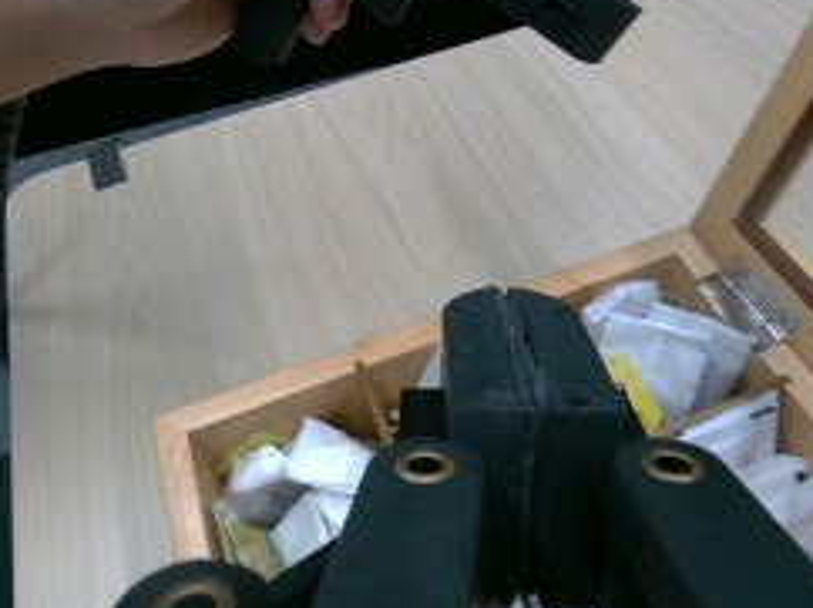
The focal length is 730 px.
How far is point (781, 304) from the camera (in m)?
0.272
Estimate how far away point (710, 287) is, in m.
0.290
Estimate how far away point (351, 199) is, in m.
0.443
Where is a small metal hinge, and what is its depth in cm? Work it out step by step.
Position in the image: (750, 304)
Opposite edges: (719, 274), (786, 340)
Apparent span = √((786 − 719)² + (340 − 274)²) = 94 px
Real span ≈ 3.6 cm
Depth = focal length × real span ÷ apparent span = 730 × 3.6 ÷ 94 = 28.0 cm
